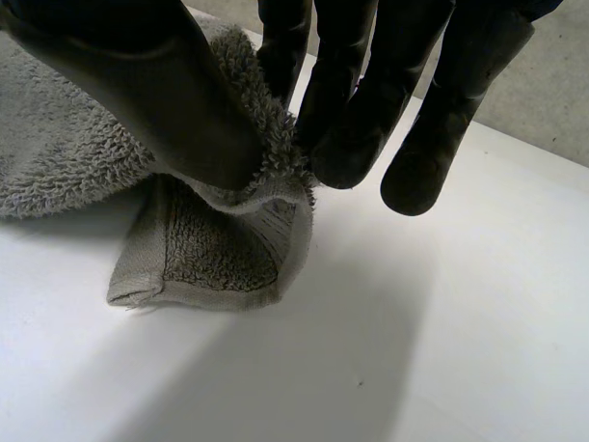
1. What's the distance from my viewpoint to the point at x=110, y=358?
11.7 centimeters
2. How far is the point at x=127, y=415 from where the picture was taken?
10.6 centimeters
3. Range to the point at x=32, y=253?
13.6 centimeters
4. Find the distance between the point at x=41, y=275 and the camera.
13.1 centimeters
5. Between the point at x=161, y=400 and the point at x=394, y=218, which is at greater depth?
The point at x=394, y=218
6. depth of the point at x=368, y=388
13.4 centimeters
